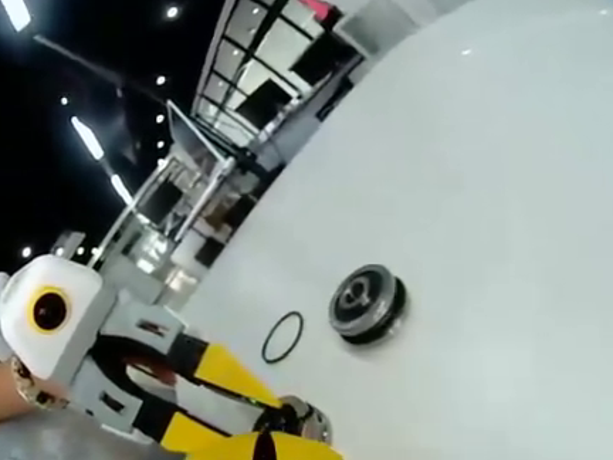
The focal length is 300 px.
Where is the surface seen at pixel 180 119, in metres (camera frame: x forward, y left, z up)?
(0.739, 0.329, 0.317)

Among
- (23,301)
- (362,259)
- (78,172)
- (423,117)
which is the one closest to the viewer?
(23,301)

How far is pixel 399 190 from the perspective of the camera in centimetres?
23.5

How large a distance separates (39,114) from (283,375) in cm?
332.7

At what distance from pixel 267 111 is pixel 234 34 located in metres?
1.967

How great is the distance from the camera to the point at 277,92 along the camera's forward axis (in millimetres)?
2720

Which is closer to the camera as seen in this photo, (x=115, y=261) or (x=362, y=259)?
(x=362, y=259)

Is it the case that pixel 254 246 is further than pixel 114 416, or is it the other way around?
pixel 254 246

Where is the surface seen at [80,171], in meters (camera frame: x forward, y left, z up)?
(3.176, 2.971, 0.962)

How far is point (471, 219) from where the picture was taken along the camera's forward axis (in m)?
0.151

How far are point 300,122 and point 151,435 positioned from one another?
2.288 m

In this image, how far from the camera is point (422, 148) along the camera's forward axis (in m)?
0.254

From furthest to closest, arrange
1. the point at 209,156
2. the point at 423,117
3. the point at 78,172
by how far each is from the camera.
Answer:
1. the point at 78,172
2. the point at 209,156
3. the point at 423,117

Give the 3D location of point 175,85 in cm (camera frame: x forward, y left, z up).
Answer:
(400.1, 191.1, 235.5)

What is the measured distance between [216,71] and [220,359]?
5.149m

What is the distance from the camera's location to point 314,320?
0.201 metres

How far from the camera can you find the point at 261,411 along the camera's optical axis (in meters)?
0.167

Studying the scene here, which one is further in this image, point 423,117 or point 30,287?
point 423,117

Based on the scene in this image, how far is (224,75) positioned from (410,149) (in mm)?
4930

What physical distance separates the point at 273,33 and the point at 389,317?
13.637ft

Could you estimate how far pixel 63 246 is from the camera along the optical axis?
11.236 feet

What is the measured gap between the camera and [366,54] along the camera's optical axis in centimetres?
158.1

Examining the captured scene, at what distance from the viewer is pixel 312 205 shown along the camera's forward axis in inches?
14.74
